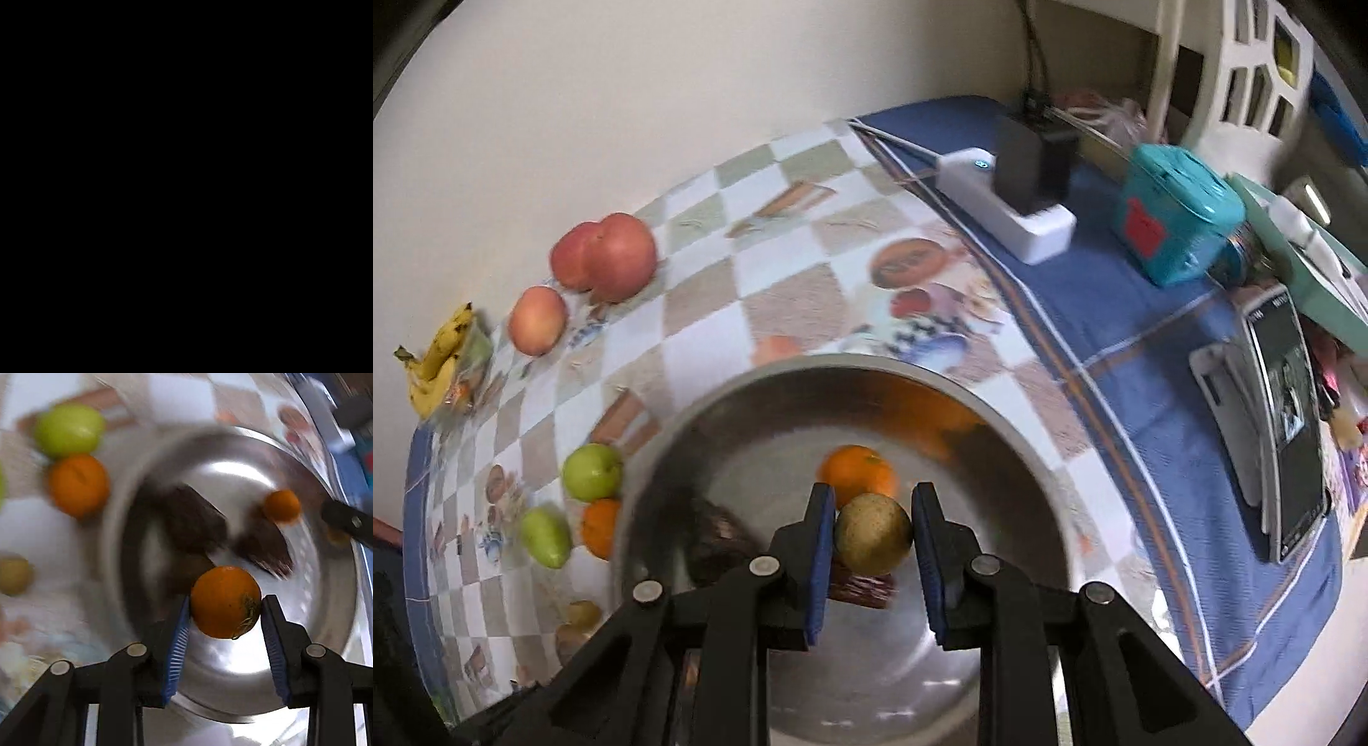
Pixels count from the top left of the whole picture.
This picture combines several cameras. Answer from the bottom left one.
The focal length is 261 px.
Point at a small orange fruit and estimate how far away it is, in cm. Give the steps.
Location: (282, 506)
Edges: (271, 492), (293, 522)
Apparent size = √((293 - 271)² + (522 - 492)²) = 37 px
True size ≈ 3.2 cm
Distance = focal length × true size / apparent size = 261 × 3.2 / 37 = 22.6 cm
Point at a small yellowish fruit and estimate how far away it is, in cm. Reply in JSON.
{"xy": [11, 575], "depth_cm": 11.3}
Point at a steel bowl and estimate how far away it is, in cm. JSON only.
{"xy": [328, 599], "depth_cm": 24.8}
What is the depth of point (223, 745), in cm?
15.5
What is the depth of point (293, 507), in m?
0.217
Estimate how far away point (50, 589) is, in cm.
13.6
